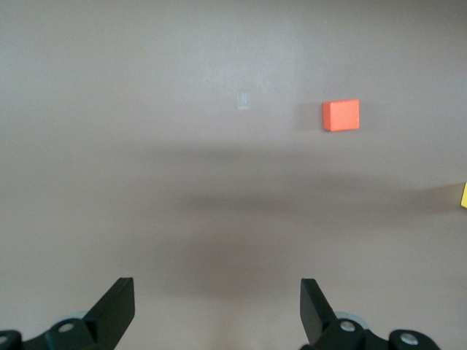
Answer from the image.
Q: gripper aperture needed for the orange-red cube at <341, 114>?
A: 2.4 in
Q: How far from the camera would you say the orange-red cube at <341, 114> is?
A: 19.3 in
